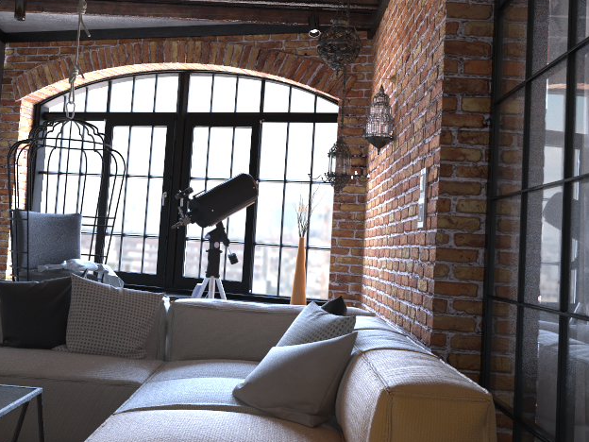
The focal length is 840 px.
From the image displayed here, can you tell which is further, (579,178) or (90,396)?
(90,396)

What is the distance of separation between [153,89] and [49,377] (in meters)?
42.7

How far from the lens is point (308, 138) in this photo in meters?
45.1

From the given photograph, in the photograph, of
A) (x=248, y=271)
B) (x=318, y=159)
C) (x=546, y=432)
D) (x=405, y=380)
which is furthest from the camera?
(x=318, y=159)

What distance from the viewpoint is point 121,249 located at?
283 inches

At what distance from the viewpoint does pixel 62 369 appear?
350cm

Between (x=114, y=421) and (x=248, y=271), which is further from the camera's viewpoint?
(x=248, y=271)

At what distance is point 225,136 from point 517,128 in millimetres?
42580

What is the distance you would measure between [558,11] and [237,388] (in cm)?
161

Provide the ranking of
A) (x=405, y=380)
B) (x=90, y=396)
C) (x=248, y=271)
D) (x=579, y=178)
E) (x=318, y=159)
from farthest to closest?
1. (x=318, y=159)
2. (x=248, y=271)
3. (x=90, y=396)
4. (x=579, y=178)
5. (x=405, y=380)

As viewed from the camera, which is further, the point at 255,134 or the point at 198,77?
the point at 198,77

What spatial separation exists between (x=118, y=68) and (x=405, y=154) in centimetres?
349

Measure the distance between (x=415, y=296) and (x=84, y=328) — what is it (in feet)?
4.99

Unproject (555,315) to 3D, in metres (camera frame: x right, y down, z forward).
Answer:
(0.76, 0.27, 2.53)

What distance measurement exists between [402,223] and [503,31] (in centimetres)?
128

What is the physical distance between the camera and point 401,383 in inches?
84.3

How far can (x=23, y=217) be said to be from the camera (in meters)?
5.45

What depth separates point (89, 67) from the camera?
701 cm

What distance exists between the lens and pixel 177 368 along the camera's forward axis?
3.71m

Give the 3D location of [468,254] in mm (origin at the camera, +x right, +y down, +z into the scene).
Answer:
(677, 128, 3360)

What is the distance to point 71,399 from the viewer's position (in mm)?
3410

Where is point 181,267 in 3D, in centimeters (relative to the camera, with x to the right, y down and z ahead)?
(-95, 39, 699)

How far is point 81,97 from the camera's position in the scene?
44267mm
